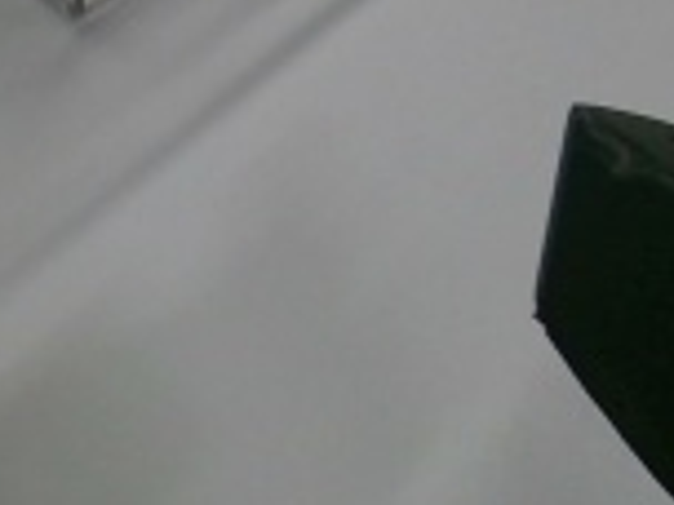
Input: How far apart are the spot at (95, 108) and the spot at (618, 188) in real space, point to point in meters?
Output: ~0.096 meters
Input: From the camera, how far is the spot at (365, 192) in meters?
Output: ~0.170 meters
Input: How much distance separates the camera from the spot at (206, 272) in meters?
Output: ~0.156 meters
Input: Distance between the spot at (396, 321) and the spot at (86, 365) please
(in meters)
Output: ~0.050 meters
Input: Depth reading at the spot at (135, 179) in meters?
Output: ~0.160 meters
